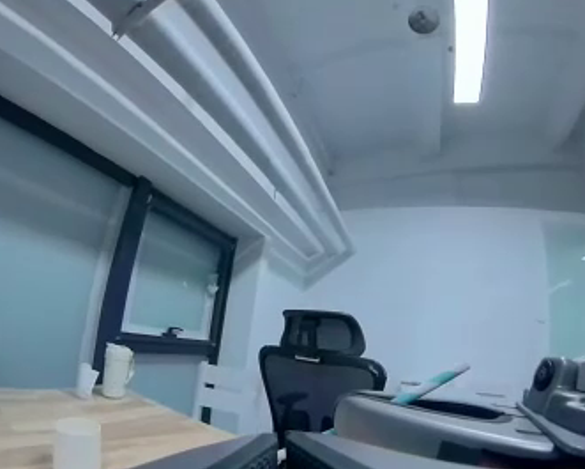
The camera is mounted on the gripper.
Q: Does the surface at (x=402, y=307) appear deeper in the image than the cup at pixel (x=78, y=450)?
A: Yes
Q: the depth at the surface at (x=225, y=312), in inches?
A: 74.9 in
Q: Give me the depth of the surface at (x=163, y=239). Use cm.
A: 156.6 cm
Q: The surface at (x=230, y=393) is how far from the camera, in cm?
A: 116.2 cm
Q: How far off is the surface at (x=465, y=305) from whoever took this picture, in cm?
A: 213.3 cm
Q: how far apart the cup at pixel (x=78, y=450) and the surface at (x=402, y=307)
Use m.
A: 2.525 m
